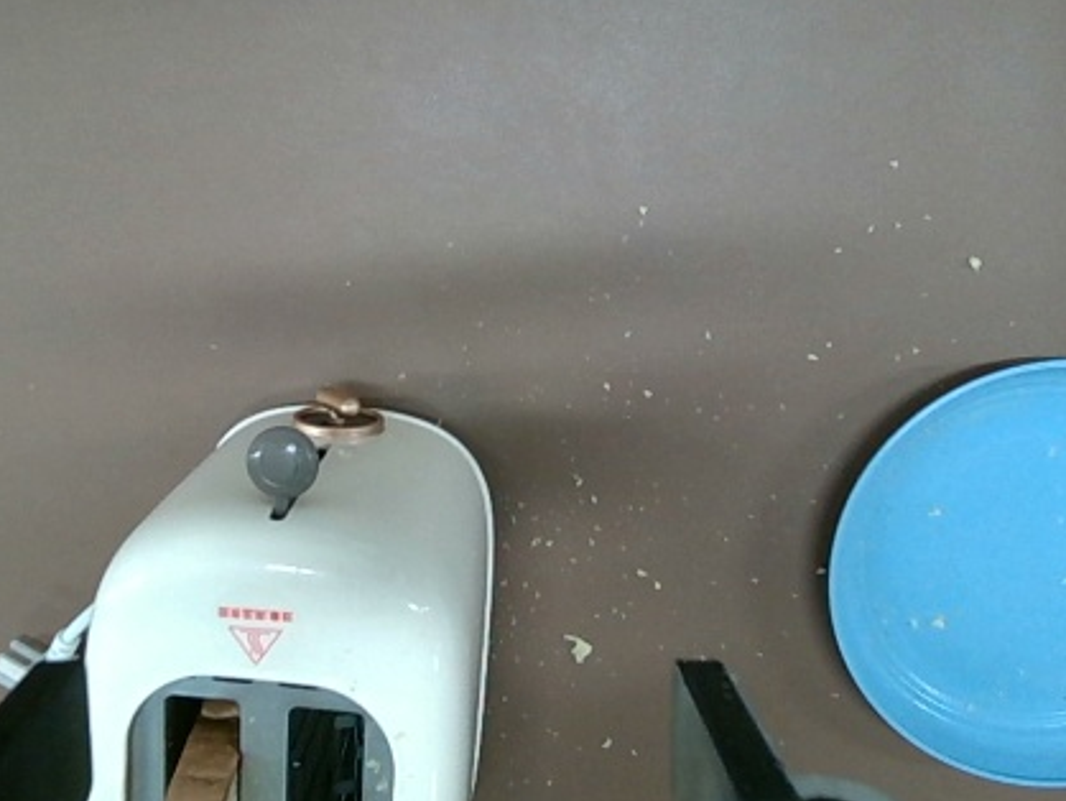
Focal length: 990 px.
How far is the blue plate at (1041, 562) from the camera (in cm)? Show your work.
Actual size ≈ 19.5 cm
Edge pixels: (1041, 363), (1041, 784)
Size in the image = 784 - 363 = 421 px
Distance = focal length * actual size / size in the image = 990 * 19.5 / 421 = 45.9 cm
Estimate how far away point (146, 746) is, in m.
0.328
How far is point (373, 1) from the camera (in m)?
0.441
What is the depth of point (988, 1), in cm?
42.1
